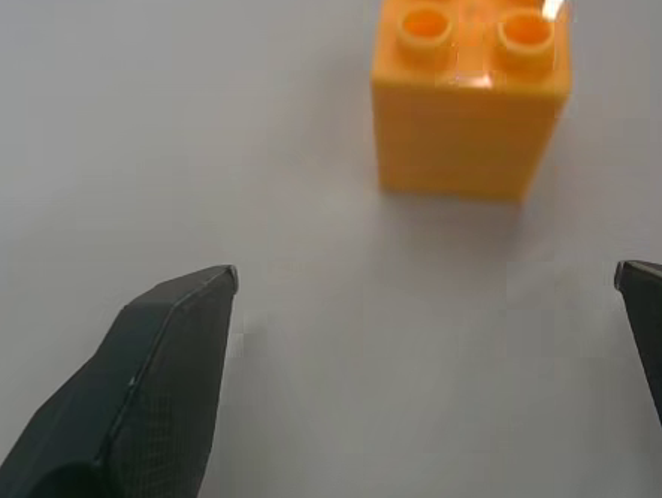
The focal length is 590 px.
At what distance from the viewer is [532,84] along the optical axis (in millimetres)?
89

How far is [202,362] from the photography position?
0.265ft

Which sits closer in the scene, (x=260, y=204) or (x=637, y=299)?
(x=637, y=299)

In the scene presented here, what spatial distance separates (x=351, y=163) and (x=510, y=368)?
53 millimetres

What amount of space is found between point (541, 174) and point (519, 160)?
1.7 cm

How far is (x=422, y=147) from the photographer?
0.348ft

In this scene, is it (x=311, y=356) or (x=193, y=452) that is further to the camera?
(x=311, y=356)

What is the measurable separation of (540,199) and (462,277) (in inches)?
0.92

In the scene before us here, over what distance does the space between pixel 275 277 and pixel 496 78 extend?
54mm

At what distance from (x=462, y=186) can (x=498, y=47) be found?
32 millimetres

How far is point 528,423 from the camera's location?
9.7 centimetres

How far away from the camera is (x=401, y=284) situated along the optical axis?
112mm

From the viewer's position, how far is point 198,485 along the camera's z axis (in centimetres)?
8.0

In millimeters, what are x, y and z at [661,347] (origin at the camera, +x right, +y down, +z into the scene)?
(47, 14, 82)

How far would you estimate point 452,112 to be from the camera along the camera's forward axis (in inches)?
3.83

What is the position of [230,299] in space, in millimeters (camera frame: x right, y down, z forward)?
(-16, 8, 99)

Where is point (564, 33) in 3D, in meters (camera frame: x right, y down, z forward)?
(0.038, -0.036, 0.094)

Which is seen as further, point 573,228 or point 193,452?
point 573,228

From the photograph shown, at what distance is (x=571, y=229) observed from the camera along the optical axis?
0.368 ft

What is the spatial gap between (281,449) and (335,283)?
1.26 inches

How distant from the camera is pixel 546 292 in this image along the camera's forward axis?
0.352 feet
